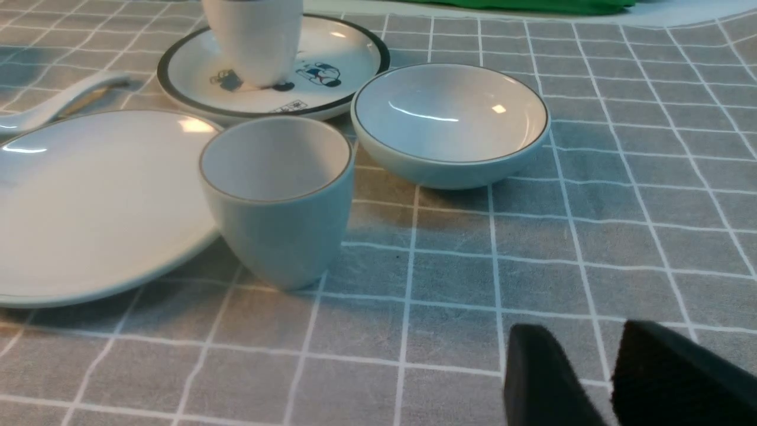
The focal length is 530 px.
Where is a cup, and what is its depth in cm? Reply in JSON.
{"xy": [278, 200], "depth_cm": 22.9}
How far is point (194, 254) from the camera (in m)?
0.282
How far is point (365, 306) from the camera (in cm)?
27.8
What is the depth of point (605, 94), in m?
0.438
